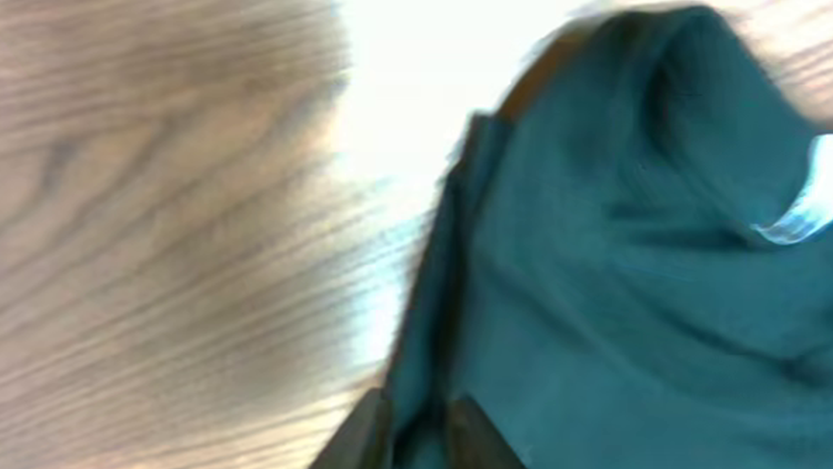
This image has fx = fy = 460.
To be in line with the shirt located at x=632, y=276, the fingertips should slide 8.7 cm right.
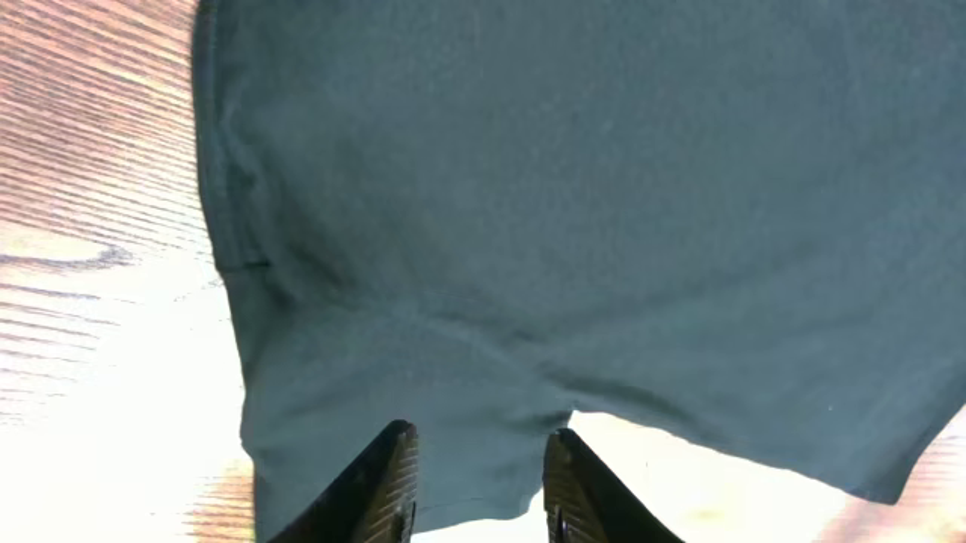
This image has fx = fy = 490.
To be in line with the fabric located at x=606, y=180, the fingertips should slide 5.9 cm right.
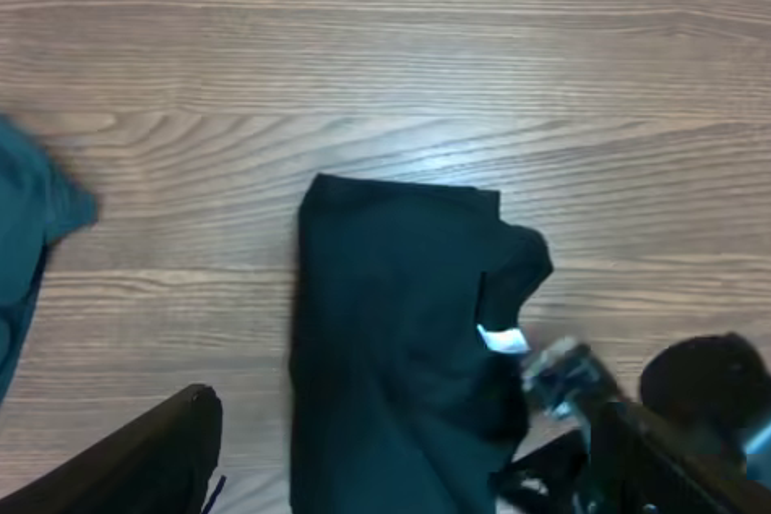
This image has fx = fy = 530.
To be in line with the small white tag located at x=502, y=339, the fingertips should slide 7.2 cm right.
